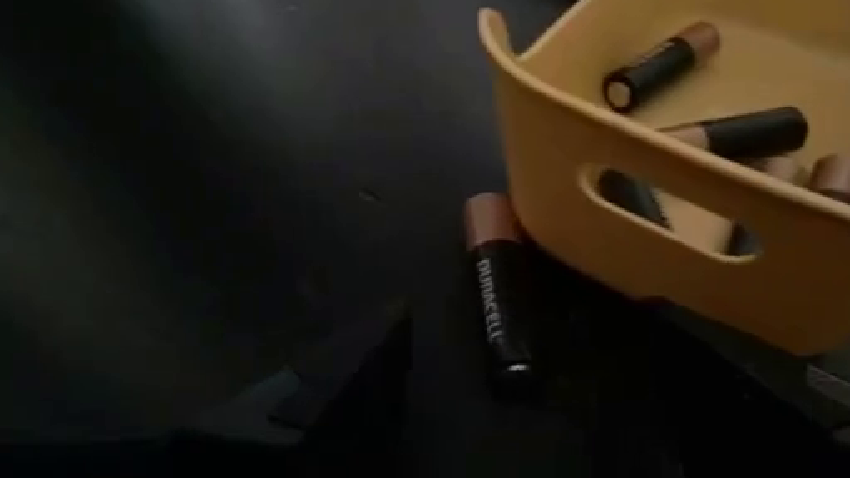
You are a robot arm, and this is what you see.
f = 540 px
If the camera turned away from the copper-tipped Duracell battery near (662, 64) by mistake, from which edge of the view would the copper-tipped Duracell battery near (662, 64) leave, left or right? Right.
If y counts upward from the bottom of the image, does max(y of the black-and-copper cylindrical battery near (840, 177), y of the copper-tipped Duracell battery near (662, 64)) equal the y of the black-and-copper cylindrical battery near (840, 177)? No.
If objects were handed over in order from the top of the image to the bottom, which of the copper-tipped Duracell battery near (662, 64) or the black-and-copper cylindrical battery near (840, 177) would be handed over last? The black-and-copper cylindrical battery.
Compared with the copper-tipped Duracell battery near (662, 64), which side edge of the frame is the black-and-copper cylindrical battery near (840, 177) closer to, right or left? Right.
